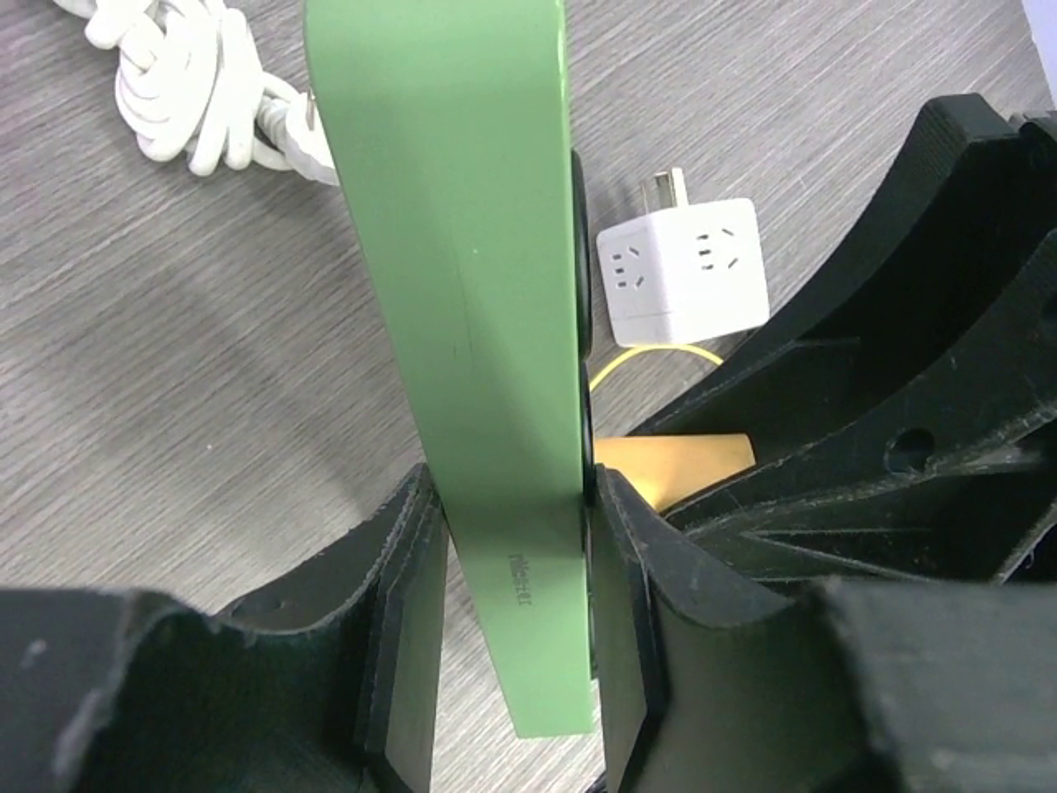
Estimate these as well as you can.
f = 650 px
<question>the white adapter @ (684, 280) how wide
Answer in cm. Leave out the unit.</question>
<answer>7.0</answer>
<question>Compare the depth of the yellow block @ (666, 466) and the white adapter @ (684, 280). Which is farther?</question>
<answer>white adapter</answer>
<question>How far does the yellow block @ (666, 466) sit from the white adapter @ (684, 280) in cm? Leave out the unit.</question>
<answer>13.1</answer>
